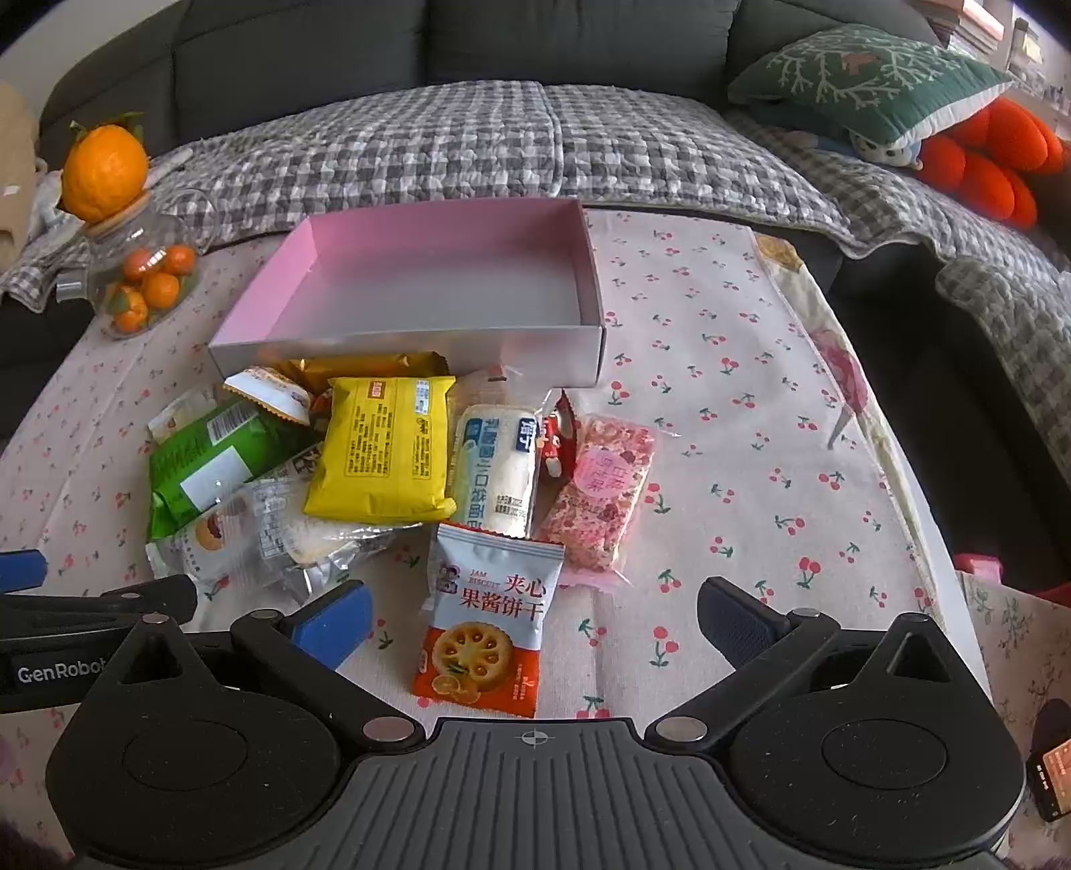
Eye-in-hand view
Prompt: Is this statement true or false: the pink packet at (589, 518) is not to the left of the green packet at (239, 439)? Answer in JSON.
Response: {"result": "true"}

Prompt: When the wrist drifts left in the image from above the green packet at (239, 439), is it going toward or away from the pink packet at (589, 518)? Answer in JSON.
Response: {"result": "away from"}

